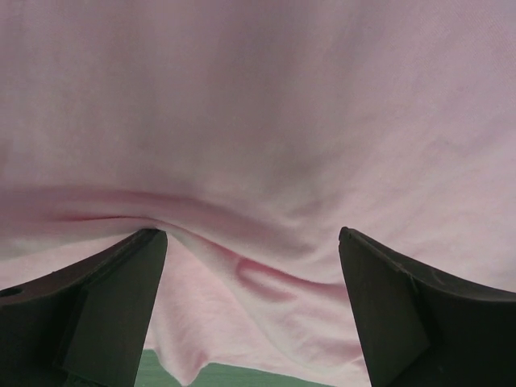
[request] How far are the gripper fingertips from the cloth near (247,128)? Tell me briefly.
[reply] Measured from the fingertips, the cloth is 1.9 in away.
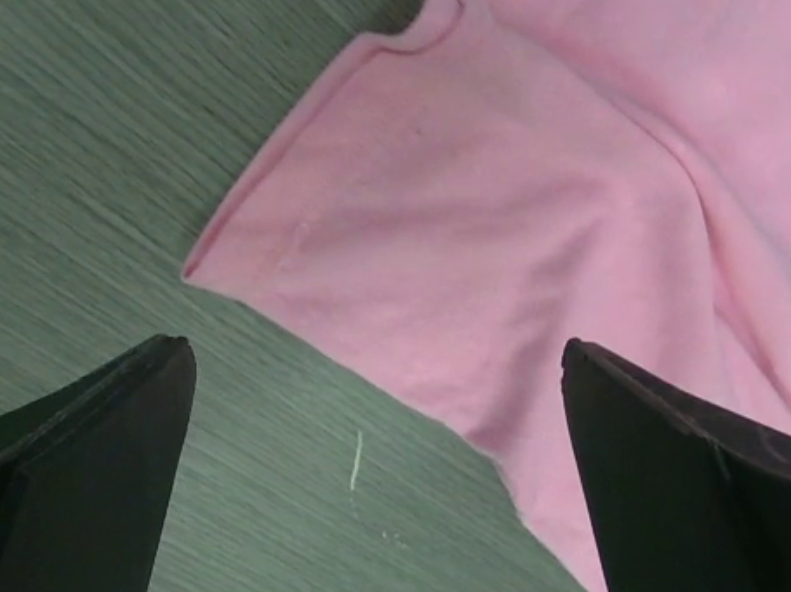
[request] How far are the gripper fingertips from the cloth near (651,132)? Tell me briefly.
[reply] Measured from the fingertips, the cloth is 4.6 in away.
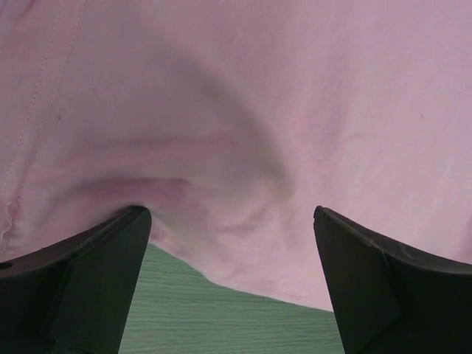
[request] How far are the gripper fingertips from the pink t-shirt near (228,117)? Answer in a sentence.
[reply] Measured from the fingertips, the pink t-shirt is 2.0 in away.
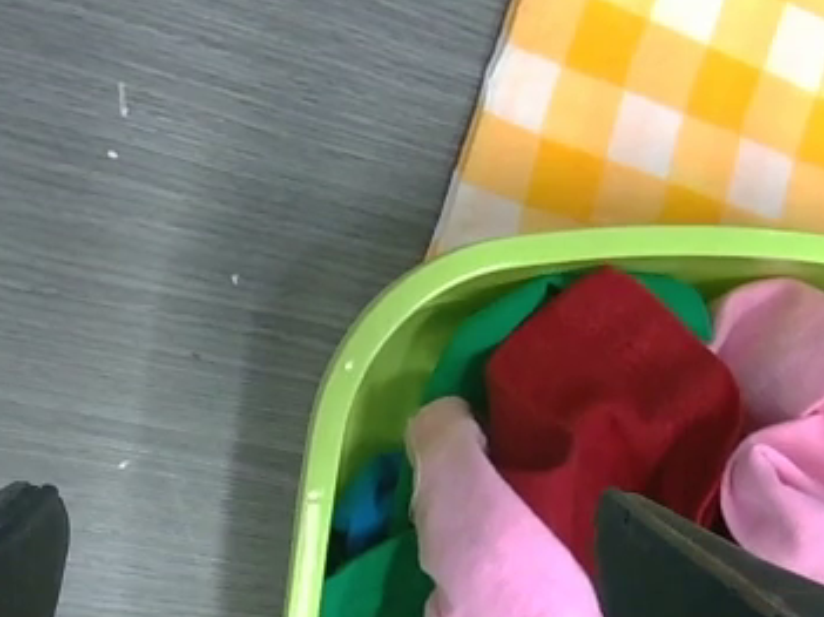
[request] How far are the gripper fingertips from the orange-and-white checked cloth near (717,57)? Answer in a sentence.
[reply] Measured from the fingertips, the orange-and-white checked cloth near (717,57) is 10.7 in away.
